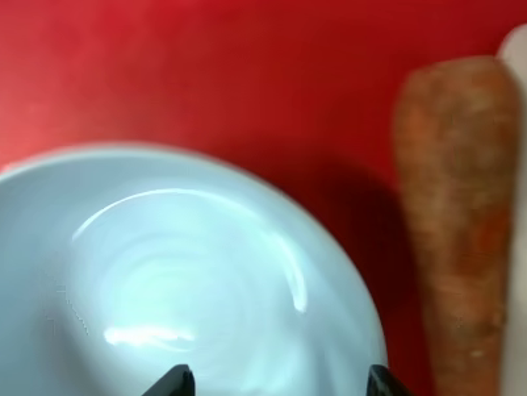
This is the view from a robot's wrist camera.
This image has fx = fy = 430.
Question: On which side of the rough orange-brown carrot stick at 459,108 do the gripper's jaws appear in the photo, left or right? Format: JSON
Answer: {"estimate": "left"}

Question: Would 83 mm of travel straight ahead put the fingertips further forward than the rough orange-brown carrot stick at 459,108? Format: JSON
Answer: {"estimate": true}

